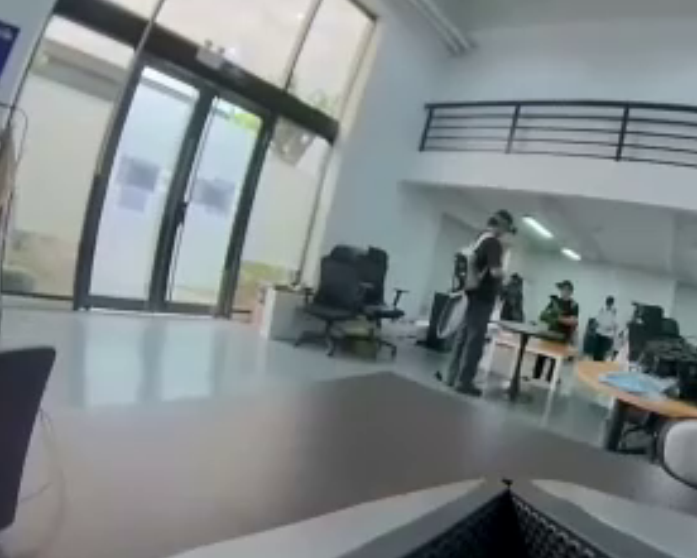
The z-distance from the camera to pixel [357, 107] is 4.3 metres.
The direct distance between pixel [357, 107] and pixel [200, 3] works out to 1.9 metres.
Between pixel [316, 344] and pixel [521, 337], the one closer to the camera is pixel [521, 337].
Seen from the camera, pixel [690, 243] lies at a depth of 3.1 metres.
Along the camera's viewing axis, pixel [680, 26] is 2.7 metres out.
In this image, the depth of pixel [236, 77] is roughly 3.6 metres.
